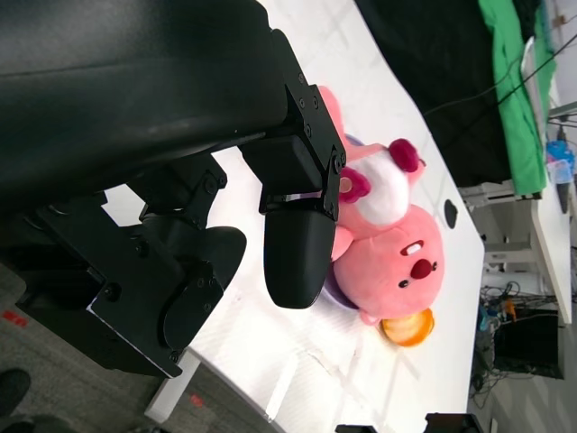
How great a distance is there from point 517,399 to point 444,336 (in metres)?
3.151

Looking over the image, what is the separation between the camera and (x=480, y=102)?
84.6cm

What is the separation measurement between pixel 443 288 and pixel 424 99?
0.496 m

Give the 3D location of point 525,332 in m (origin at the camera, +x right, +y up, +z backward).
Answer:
(1.588, -0.795, -2.427)

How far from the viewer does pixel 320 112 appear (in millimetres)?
130

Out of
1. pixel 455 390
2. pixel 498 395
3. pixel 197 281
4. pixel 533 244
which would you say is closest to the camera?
pixel 197 281

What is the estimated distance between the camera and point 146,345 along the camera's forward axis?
0.275 feet

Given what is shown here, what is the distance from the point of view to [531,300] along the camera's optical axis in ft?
7.966

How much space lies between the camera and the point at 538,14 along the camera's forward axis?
1154mm

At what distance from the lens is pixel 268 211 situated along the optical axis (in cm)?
13.2

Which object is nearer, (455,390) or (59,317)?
(59,317)

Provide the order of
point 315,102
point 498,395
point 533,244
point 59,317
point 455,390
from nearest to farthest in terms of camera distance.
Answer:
point 59,317 → point 315,102 → point 455,390 → point 533,244 → point 498,395

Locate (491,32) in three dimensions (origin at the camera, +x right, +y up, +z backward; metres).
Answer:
(0.415, 0.384, -0.740)

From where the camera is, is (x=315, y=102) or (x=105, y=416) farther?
(x=105, y=416)

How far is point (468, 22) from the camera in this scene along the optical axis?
2.415 ft

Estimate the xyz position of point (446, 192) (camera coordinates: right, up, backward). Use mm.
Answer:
(297, 46, -691)

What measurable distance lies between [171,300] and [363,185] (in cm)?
24.4

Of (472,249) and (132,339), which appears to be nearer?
(132,339)

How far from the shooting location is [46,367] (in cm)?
80.3

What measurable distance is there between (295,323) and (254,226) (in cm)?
10.5

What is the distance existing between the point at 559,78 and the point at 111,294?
230.9 centimetres

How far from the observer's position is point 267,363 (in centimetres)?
31.9

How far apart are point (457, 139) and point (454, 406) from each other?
0.643 m
